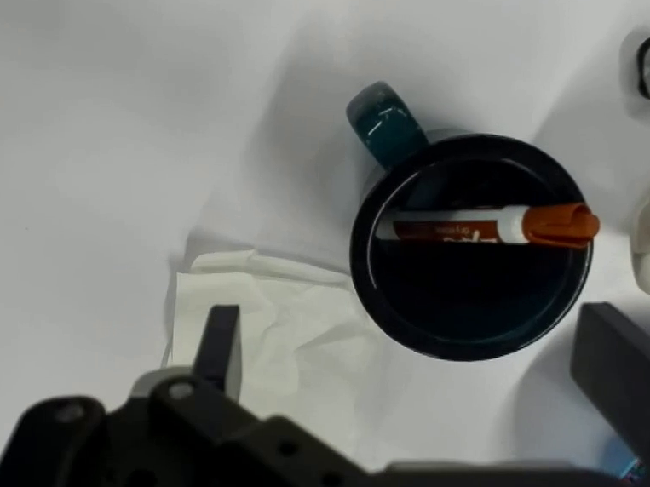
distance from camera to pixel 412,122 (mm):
274
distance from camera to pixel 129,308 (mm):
387
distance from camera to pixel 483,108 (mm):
347
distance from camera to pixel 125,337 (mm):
392
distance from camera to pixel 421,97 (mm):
346
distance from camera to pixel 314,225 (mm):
368
